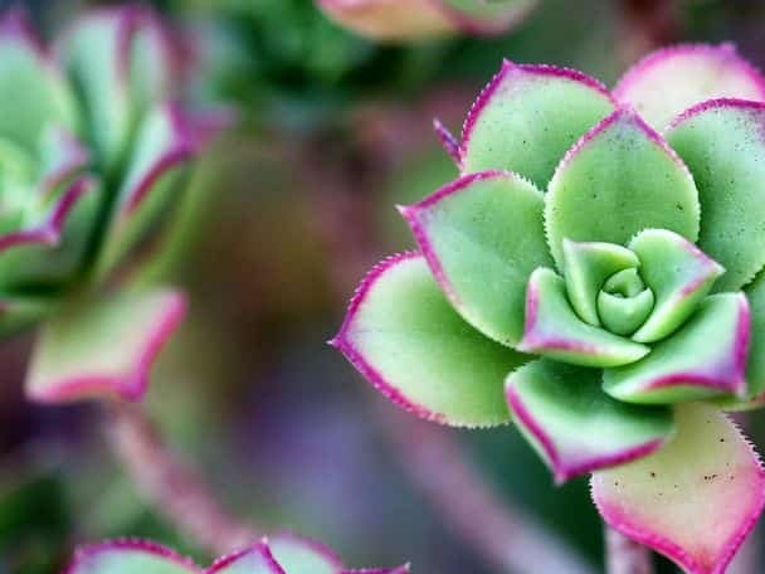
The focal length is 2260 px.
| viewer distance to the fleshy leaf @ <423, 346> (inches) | 12 |
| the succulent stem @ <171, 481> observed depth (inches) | 15 |
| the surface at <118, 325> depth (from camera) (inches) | 15 |
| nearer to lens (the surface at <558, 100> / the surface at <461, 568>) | surface at <558, 100> |
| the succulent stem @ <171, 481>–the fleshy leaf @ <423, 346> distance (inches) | 4 |
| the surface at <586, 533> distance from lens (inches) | 21 |
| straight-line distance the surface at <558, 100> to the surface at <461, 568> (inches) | 11 |
